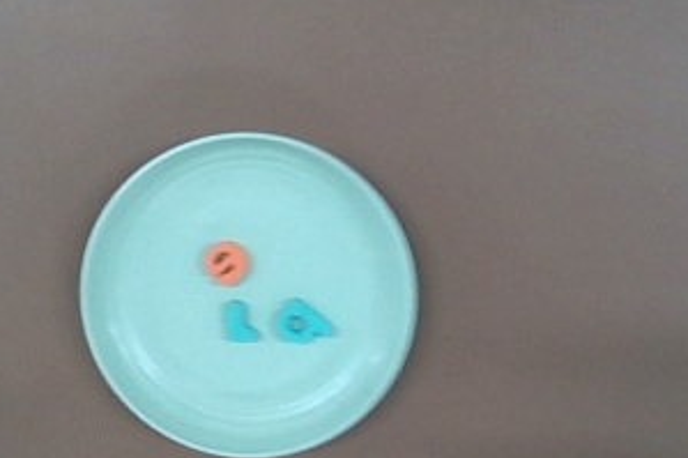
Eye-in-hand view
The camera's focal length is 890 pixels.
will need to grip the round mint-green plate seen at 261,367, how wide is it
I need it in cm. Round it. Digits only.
20
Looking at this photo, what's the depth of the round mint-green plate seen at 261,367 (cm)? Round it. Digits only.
56
